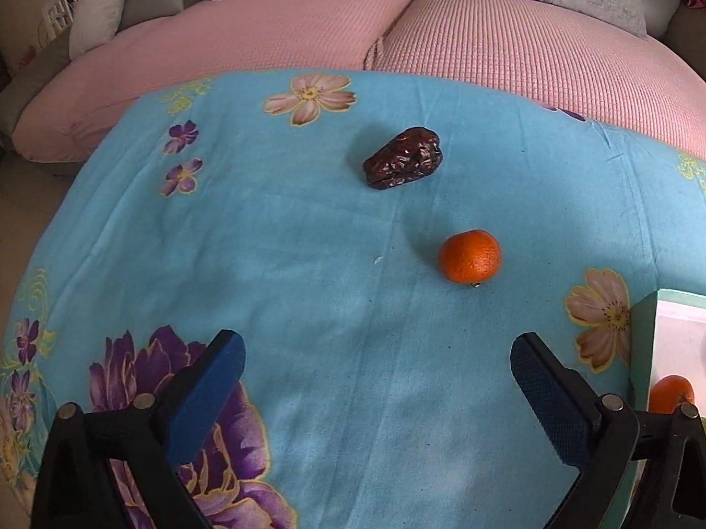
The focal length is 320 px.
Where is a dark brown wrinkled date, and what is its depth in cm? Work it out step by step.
Pixel: (411, 154)
Opposite edges: (363, 170), (439, 145)
Span in pixels = √((439 − 363)² + (170 − 145)²) = 80 px
Real span ≈ 5.3 cm
Distance = focal length × real span / span in pixels = 320 × 5.3 / 80 = 21.2 cm
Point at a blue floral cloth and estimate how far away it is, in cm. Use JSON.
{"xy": [376, 420], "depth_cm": 14.5}
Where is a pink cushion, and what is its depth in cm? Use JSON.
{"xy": [324, 25], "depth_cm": 40.4}
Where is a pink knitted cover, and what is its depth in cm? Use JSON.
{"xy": [562, 58], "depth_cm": 32.1}
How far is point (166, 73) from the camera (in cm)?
40.1
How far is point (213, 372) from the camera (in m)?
0.081
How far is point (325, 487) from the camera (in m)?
0.127
